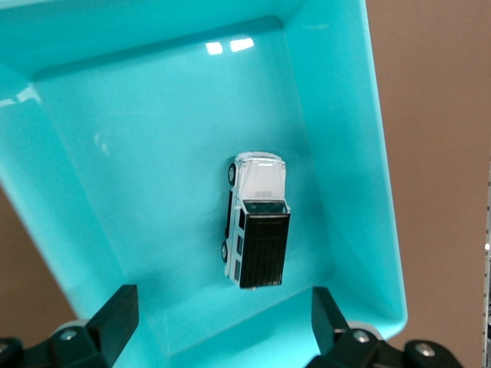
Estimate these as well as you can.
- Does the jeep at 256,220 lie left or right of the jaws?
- right
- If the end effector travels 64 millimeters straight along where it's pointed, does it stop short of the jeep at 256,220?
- yes
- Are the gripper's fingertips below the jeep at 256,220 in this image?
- yes
